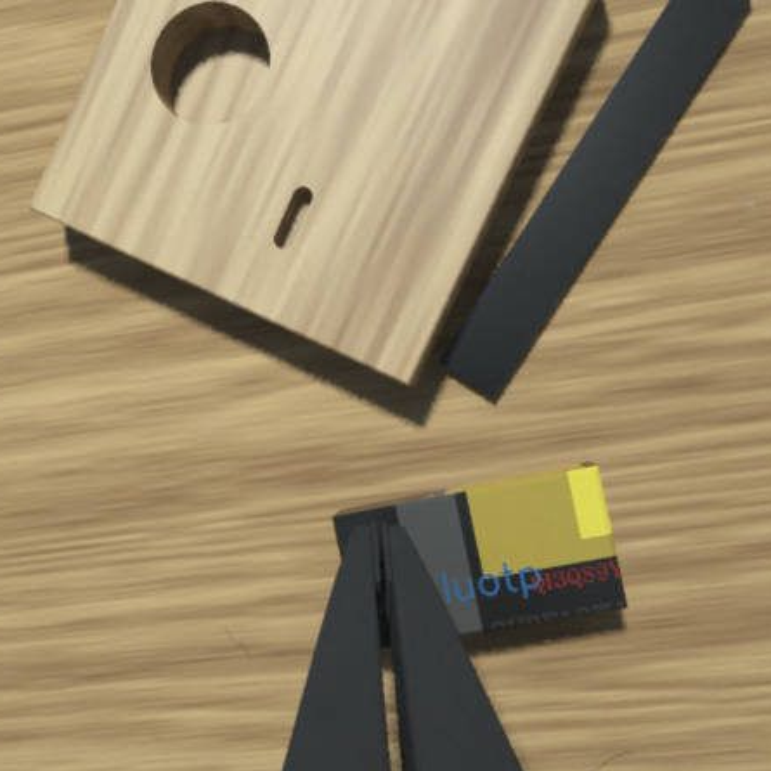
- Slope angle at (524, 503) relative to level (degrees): 0°
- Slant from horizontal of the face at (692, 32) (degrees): 0°
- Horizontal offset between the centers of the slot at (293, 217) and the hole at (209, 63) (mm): 36mm
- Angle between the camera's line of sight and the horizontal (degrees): 85°
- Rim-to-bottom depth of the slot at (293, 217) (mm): 5mm
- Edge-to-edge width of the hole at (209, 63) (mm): 25mm
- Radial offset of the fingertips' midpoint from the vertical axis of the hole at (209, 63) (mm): 100mm
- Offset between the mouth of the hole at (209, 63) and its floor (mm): 13mm
